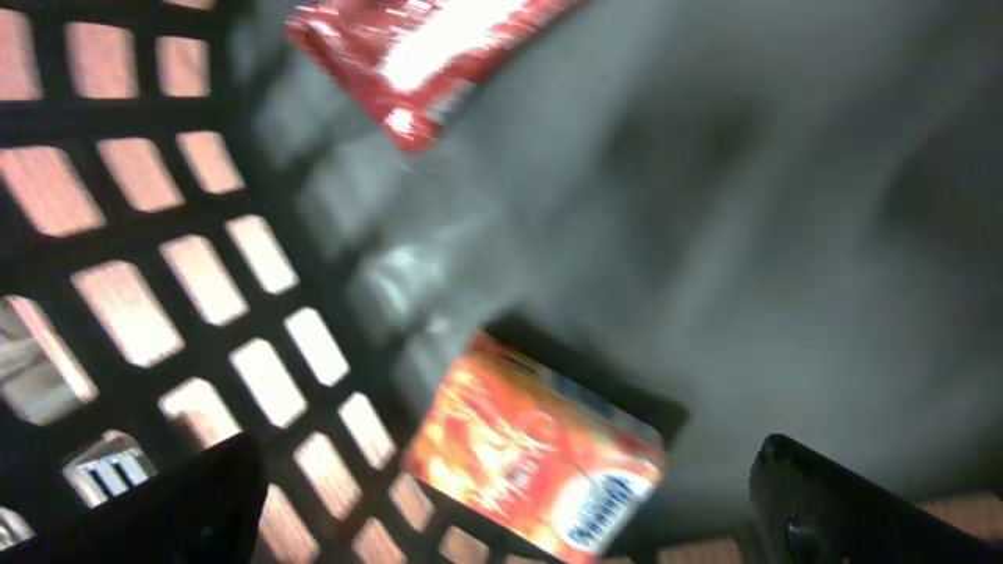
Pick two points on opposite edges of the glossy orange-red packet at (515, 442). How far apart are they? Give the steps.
True size ≈ 7.2 cm
Opposite edges: (436, 398), (636, 509)
Size in the image = √((636 - 436)² + (509 - 398)²) = 229 px
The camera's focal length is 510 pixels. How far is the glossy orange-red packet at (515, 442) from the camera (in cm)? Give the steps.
Distance = focal length × true size / size in the image = 510 × 7.2 / 229 = 16.0 cm
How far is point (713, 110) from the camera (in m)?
0.141
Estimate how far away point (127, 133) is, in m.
0.130
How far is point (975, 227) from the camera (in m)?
0.134
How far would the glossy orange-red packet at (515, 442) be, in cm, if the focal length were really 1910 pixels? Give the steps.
Distance = focal length × true size / size in the image = 1910 × 7.2 / 229 = 60.1 cm
